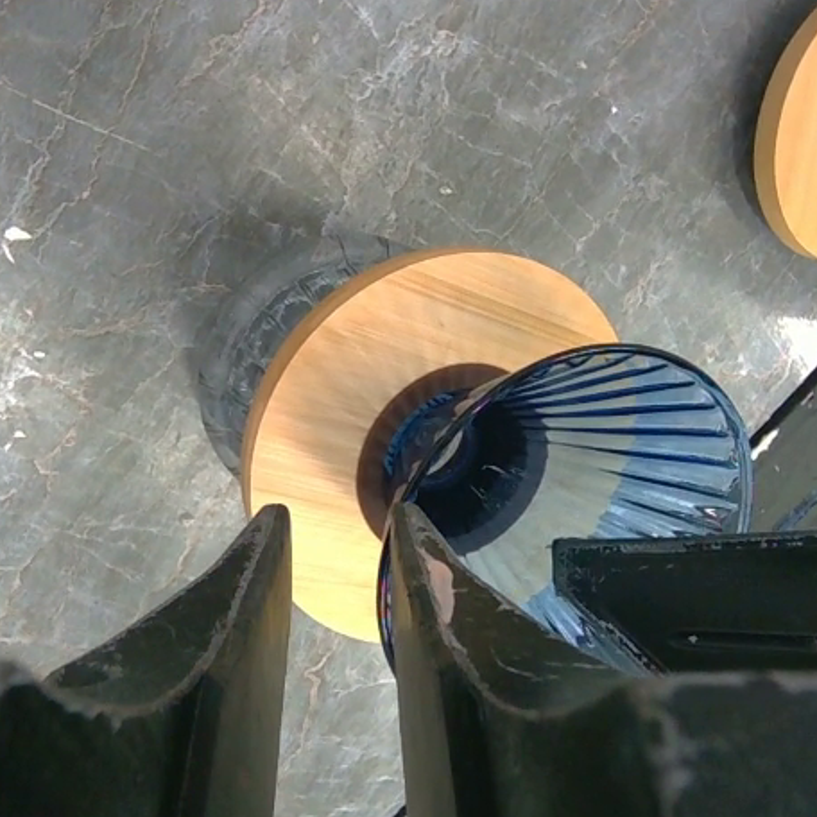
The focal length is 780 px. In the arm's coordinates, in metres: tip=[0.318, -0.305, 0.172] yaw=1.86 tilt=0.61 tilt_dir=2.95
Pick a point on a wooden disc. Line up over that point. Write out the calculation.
Wooden disc: at (366, 362)
Where the gripper would land: (267, 414)
Offset right in the picture: about 0.027 m
Offset up in the picture: about 0.012 m
Picture right, in the arm's axes = (cos(yaw), sin(yaw)) = (cos(1.86), sin(1.86)) = (-0.285, 0.958)
Picture up, in the arm's axes = (-sin(yaw), cos(yaw)) = (-0.958, -0.285)
Move = offset right * picture right + offset up * picture up = 0.027 * (-0.285, 0.958) + 0.012 * (-0.958, -0.285) = (-0.019, 0.022) m
New position = tip + move = (0.318, -0.305) + (-0.019, 0.022) = (0.299, -0.283) m
Length of the move = sqrt((-0.019)^2 + 0.022^2) = 0.029 m
Lined up before the move (within 0.02 m)? 0.029 >= 0.02, so no
